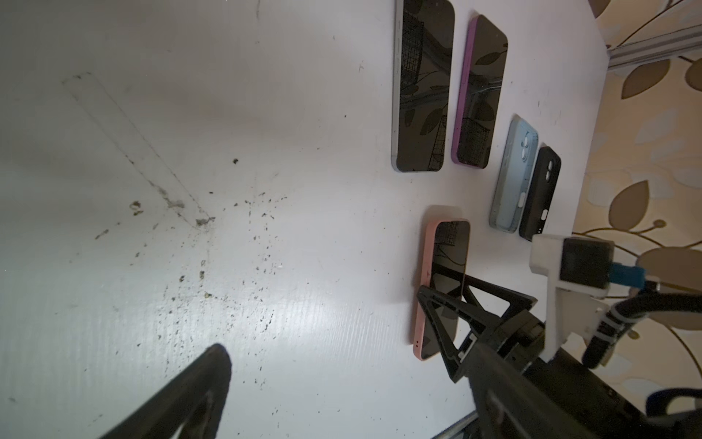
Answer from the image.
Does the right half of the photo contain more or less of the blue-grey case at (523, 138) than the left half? More
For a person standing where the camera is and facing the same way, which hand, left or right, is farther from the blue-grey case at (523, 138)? Left
